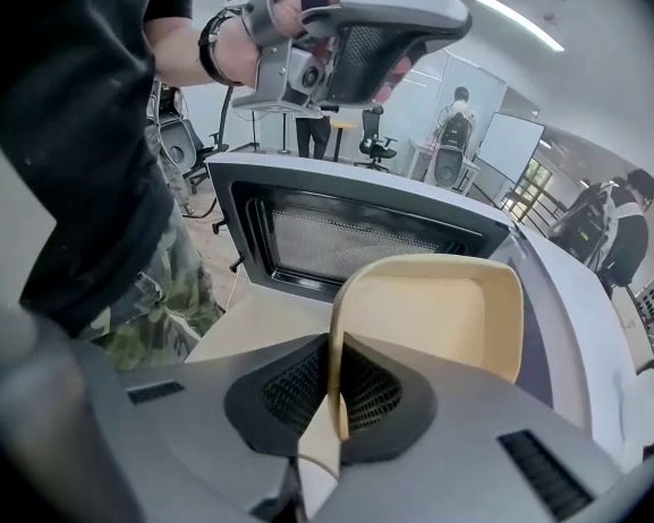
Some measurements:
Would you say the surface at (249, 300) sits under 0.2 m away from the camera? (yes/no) No.
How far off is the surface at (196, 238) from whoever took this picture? Around 1.43 m.
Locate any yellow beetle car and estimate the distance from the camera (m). Not in frame.
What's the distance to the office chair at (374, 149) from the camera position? Around 2.57 m.
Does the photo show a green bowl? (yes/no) No.
